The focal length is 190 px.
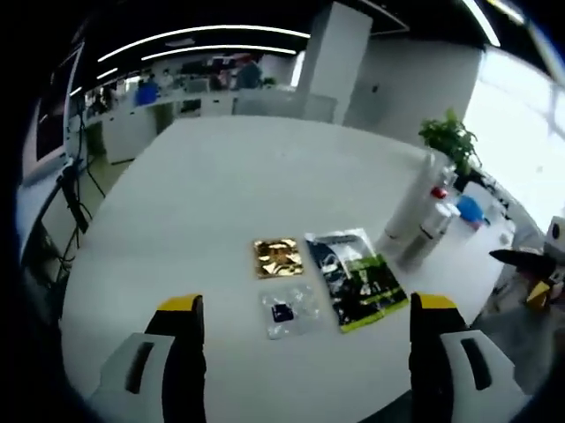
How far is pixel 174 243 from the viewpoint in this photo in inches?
8.95

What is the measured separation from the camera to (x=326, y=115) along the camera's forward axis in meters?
1.744

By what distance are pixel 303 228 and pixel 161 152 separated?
0.502 metres

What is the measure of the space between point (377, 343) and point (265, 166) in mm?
431

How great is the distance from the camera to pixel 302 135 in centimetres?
71.9

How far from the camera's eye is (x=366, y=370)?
147 mm

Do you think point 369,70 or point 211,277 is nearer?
point 211,277

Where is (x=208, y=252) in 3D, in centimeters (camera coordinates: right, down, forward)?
(-12.7, 4.9, 23.3)

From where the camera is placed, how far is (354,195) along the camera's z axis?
421 millimetres

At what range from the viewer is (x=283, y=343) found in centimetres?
16.5

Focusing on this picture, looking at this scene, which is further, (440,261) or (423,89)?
(423,89)

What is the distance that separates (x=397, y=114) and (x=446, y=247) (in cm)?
270.1

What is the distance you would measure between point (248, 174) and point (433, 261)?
439 millimetres

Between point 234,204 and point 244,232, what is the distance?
0.227 feet

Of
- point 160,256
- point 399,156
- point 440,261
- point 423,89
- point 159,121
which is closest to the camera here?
point 160,256

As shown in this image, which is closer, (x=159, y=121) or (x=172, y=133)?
(x=172, y=133)

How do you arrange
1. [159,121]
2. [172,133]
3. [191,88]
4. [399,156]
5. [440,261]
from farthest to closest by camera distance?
[191,88] > [159,121] > [399,156] > [172,133] > [440,261]

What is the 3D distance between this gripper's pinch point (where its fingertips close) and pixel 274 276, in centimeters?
11.2

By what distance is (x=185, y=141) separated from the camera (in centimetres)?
51.5

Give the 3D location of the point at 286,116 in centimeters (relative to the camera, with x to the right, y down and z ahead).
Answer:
(-8.7, -60.9, 102.0)

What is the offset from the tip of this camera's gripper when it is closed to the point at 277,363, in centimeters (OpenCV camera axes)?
(-2.1, 9.9, 2.2)

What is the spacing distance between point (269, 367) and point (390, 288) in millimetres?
193

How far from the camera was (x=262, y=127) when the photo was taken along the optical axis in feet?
2.392

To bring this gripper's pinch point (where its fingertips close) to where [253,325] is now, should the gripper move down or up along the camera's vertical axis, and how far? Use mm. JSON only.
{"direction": "down", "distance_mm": 68}

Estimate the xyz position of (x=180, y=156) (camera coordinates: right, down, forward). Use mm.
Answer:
(-338, -170, 426)

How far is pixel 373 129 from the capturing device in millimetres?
2680

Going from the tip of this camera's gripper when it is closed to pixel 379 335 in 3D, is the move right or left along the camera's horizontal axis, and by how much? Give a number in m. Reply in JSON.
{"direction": "right", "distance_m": 0.099}
